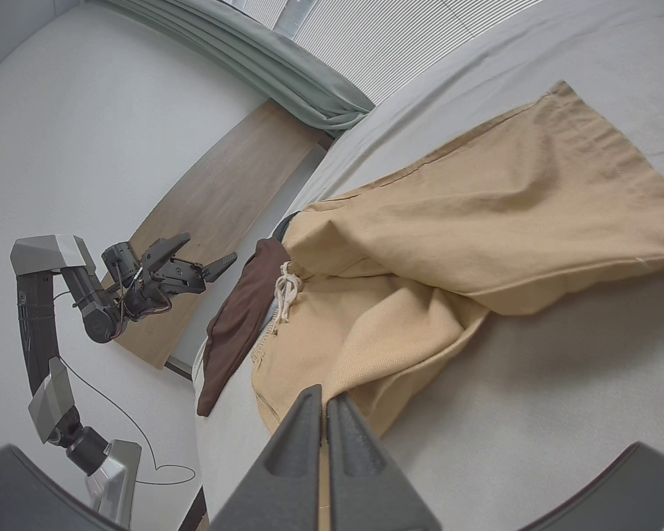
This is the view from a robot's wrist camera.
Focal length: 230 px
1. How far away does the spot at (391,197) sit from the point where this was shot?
298 mm
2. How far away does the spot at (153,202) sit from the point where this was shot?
799 mm
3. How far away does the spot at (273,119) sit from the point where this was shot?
1108 mm
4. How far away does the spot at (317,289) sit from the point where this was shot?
299 mm
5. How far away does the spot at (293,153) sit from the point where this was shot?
1136 mm
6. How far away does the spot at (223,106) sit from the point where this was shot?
1008 mm
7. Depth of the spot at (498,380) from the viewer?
96 mm
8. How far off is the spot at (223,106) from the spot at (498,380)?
1464 mm
